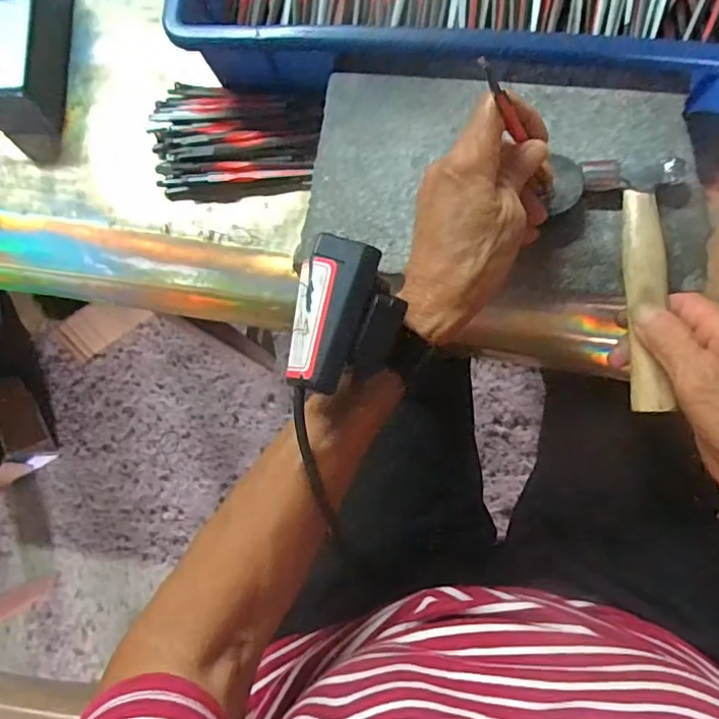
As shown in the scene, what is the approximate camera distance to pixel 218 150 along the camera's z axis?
0.41m

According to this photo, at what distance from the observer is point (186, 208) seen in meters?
0.43

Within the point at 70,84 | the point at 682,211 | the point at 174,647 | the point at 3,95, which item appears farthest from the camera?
the point at 70,84

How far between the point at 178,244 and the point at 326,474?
0.24 metres

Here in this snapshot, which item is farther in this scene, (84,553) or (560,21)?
(84,553)

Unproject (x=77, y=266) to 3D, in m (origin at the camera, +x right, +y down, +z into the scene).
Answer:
(-0.220, -0.072, 0.438)

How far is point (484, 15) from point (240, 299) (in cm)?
26.2

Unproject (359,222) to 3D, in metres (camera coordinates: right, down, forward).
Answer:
(0.000, -0.087, 0.357)

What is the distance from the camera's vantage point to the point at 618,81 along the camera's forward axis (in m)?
0.36

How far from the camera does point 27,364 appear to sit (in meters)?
0.93

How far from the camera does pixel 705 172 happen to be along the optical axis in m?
0.41

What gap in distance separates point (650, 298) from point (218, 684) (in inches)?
11.68

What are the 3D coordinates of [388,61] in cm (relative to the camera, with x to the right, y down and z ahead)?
(1.9, -19.7, 37.3)

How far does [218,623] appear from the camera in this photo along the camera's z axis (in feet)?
0.80

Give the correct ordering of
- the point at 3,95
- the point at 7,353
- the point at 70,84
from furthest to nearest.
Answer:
the point at 7,353 > the point at 70,84 > the point at 3,95

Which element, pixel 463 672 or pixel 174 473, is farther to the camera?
pixel 174 473

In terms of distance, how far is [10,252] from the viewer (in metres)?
0.44

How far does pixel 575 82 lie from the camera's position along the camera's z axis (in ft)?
1.20

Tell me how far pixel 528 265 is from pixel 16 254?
389 mm

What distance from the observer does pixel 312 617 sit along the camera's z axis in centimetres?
38.5

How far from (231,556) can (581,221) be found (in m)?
0.28

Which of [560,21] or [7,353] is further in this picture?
[7,353]

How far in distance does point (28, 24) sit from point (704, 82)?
18.27 inches
